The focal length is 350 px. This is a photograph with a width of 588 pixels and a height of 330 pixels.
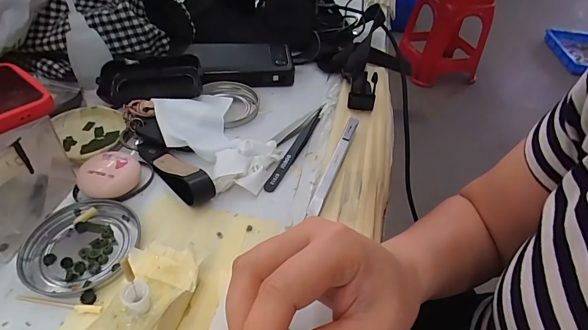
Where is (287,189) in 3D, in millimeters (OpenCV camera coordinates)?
(-6, 23, 319)

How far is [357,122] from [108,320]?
0.274 metres

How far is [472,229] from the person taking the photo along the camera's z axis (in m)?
0.308

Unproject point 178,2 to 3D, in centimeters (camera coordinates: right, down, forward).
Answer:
(-15.2, -21.3, 45.5)

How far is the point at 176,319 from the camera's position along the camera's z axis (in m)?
0.225

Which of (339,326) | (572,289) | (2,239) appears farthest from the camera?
(2,239)

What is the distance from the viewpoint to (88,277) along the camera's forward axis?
0.247m

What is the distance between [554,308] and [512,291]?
30 millimetres

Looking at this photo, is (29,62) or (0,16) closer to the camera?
(0,16)

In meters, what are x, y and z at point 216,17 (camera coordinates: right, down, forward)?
(-0.124, -0.236, 0.557)

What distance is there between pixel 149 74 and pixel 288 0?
0.770ft

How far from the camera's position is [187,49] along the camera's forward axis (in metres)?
0.453

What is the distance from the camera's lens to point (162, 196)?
30.5 cm

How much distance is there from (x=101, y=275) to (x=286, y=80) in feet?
0.966

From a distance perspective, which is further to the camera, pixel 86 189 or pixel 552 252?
pixel 86 189

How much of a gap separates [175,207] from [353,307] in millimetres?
184

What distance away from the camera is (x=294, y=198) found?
1.024ft

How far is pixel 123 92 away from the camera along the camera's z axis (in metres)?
0.396

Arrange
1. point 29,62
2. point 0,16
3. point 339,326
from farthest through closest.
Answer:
point 29,62 → point 0,16 → point 339,326

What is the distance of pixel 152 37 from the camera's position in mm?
424

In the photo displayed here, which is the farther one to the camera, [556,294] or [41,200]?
[41,200]

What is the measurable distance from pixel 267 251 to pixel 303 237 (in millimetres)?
20

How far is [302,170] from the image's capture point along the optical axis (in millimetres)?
334
